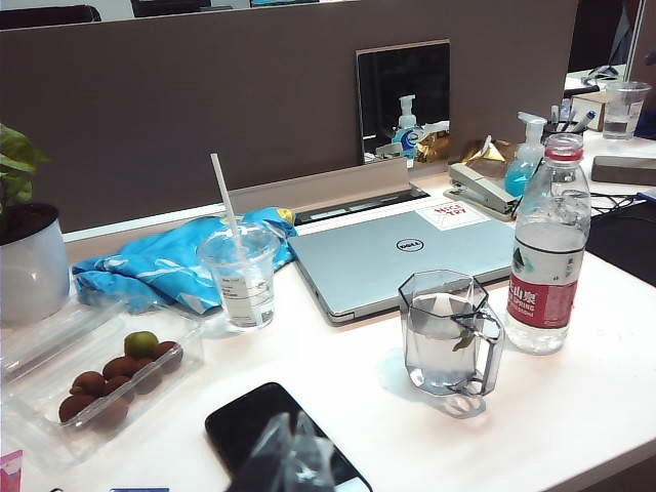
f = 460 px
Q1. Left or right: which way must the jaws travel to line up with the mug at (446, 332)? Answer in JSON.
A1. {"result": "right"}

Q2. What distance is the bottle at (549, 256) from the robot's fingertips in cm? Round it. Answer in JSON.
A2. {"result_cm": 41}

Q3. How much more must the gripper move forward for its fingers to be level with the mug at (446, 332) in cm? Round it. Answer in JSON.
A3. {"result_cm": 26}

